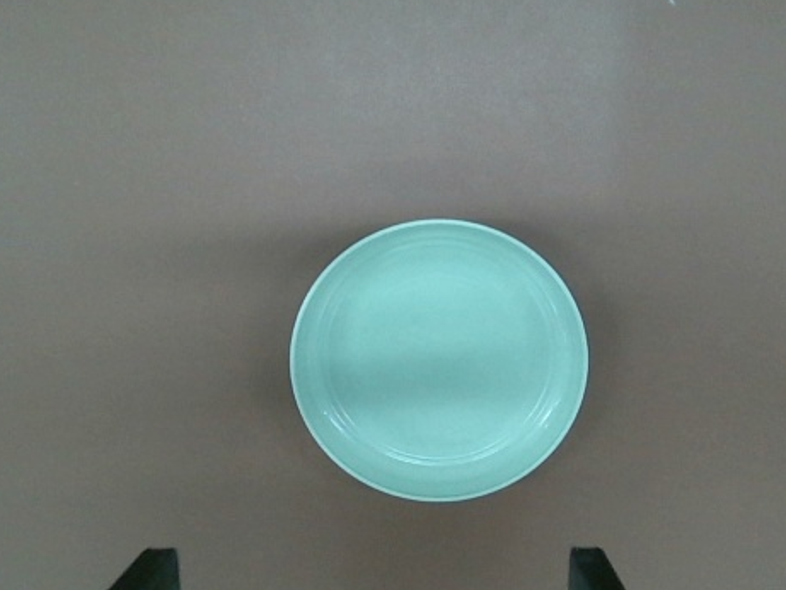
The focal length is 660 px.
Query: What does the green plate measure across?
A) 32.1 centimeters B) 19.7 centimeters C) 52.3 centimeters
Result: B
Query: Depth of the green plate from the viewer?
A) 26.7 centimeters B) 45.7 centimeters C) 15.6 centimeters D) 9.1 centimeters
Result: B
